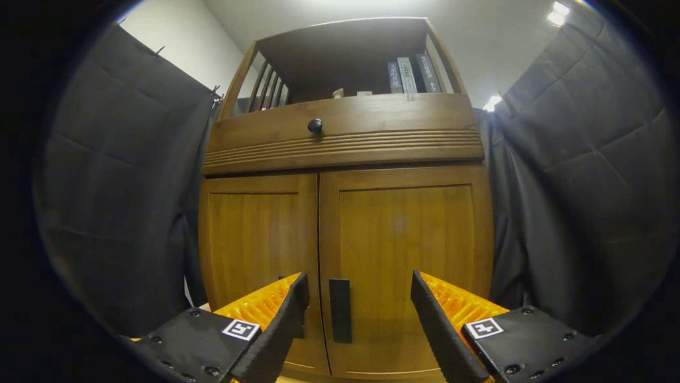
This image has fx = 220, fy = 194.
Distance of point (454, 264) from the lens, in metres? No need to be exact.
~0.27m
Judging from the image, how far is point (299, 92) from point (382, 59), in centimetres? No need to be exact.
~39cm
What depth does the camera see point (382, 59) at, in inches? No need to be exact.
~24in
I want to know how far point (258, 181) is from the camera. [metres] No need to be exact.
~0.36m
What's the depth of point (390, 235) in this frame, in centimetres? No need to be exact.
~30cm
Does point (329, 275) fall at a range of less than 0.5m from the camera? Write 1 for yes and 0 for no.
1
